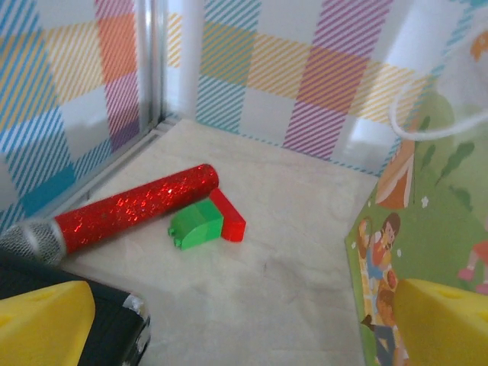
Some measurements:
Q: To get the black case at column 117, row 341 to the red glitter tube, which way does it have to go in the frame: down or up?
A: up
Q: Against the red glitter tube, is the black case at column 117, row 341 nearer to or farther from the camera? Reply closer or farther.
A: closer
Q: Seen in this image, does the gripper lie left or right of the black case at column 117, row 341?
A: right
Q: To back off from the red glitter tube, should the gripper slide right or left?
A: right
